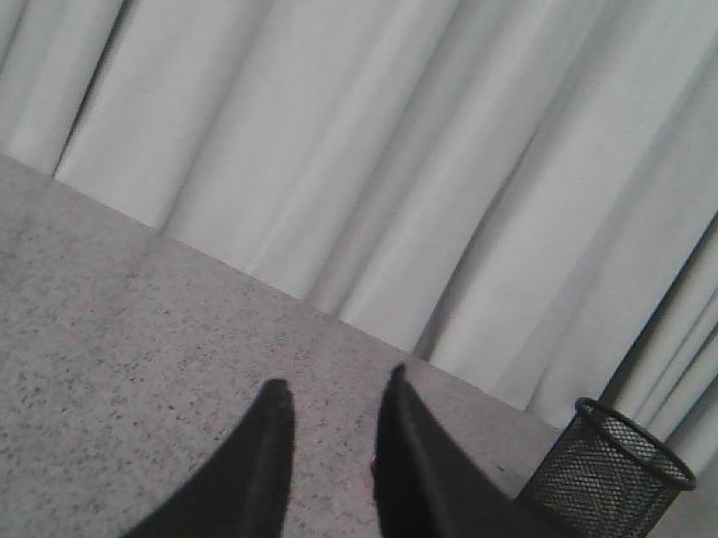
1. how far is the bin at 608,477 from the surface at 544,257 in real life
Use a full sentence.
In the real scene, the surface at 544,257 and the bin at 608,477 are separated by 27.4cm, point to point.
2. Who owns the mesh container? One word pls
Unknown
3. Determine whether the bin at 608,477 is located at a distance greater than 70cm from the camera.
No
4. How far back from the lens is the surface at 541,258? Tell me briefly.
The camera depth at the surface at 541,258 is 65.8cm.
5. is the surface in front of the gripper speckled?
Yes, it's covered in small light specks.
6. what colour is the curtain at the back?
The curtain is white, looking a bit grey in this light.
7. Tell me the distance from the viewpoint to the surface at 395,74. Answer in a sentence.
The camera's distance to the surface at 395,74 comes out to 55.4cm.
